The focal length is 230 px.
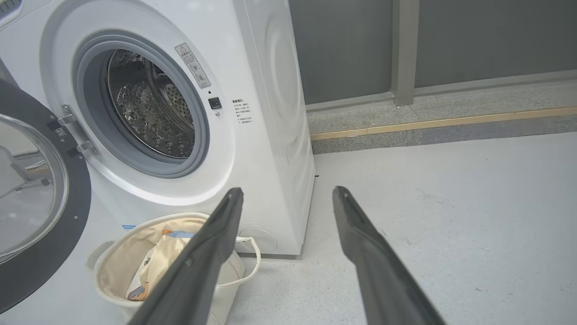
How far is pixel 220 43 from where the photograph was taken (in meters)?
0.38

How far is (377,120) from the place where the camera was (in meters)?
1.07

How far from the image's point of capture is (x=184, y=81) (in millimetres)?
438

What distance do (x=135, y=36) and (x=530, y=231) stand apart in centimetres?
103.1

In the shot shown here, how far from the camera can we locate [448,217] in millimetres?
664

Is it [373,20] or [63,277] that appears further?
[373,20]

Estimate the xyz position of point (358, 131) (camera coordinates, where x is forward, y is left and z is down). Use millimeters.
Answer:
(1070, -332, -148)

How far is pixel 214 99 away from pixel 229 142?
9.5 centimetres

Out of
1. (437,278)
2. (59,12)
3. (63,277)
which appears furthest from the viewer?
(63,277)

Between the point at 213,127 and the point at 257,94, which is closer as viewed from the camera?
the point at 257,94

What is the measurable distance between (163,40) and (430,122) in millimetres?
1044

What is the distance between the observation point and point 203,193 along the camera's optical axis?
23.36 inches

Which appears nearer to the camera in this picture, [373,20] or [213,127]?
[213,127]

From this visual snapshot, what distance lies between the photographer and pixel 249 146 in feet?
1.55

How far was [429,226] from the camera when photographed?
0.65m

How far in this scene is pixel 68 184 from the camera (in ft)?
1.65

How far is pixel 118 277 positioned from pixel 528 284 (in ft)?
3.13

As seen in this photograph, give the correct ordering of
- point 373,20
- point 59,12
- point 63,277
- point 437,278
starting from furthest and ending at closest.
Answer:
point 373,20 > point 63,277 > point 437,278 > point 59,12

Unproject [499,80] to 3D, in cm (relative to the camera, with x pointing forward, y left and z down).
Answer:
(106.3, -104.3, -40.4)

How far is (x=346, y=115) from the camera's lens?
1145mm

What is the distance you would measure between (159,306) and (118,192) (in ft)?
2.50

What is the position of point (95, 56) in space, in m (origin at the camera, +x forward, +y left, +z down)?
(0.455, 0.408, -0.224)

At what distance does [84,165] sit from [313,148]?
2.903 feet
